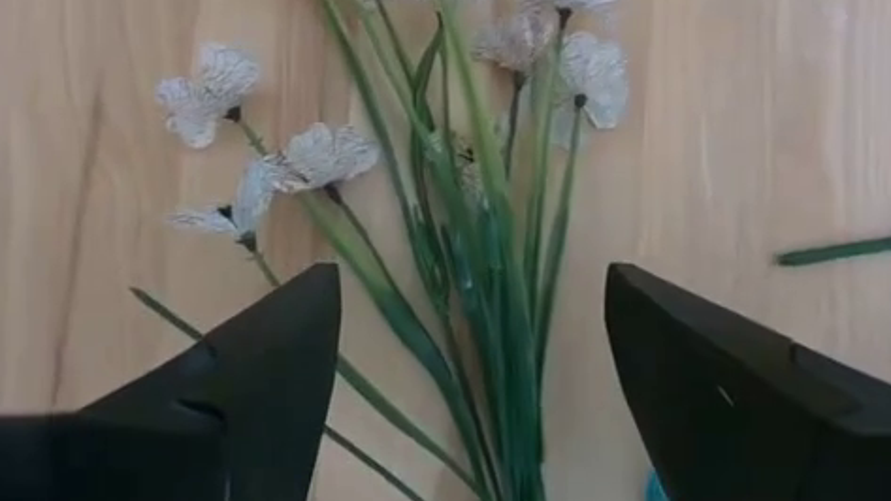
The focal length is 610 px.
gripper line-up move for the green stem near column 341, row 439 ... 1.3in left, 2.9in down
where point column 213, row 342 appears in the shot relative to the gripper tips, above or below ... below
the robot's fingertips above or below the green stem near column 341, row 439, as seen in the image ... above
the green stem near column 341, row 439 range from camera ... 6.7in
